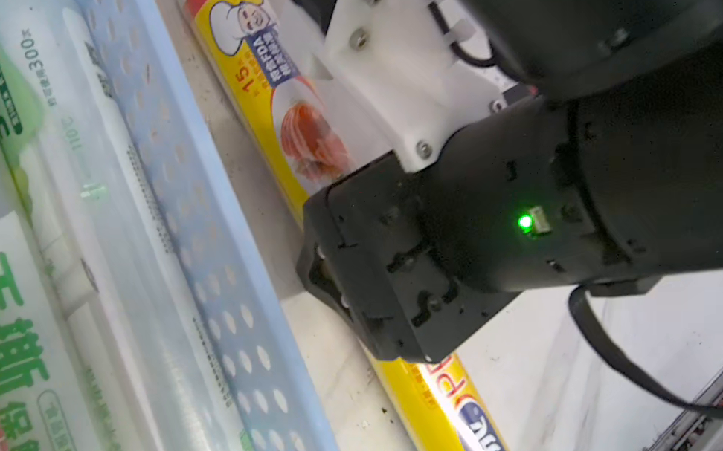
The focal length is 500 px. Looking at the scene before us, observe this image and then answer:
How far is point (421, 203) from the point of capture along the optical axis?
7.58 inches

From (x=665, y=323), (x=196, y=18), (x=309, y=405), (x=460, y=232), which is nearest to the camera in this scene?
(x=309, y=405)

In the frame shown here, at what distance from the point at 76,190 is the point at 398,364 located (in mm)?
163

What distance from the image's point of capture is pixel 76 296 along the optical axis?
0.165m

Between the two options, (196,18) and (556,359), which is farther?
(556,359)

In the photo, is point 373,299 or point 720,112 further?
point 373,299

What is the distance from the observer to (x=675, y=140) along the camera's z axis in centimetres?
12.6

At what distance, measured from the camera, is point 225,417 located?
0.179 metres

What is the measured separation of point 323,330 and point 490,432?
94 mm

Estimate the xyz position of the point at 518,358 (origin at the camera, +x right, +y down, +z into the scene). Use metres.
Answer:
(0.095, 0.079, 0.337)

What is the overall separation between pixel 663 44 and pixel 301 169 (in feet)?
0.564

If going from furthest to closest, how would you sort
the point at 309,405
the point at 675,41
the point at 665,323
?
1. the point at 665,323
2. the point at 309,405
3. the point at 675,41

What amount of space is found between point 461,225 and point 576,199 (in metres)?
0.039

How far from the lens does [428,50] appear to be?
0.661ft

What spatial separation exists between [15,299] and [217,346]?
0.246 feet

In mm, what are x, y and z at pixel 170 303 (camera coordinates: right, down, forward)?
(-72, 28, 178)

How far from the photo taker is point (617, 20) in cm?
10.4

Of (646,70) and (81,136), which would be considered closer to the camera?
(646,70)

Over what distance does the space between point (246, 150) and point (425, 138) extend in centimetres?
11.6

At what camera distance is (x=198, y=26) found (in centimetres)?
25.7

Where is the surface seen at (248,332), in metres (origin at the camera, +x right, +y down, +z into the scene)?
(-0.041, 0.036, 0.172)

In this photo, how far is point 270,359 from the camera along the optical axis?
0.549 ft

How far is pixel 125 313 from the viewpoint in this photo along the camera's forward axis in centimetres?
17.0
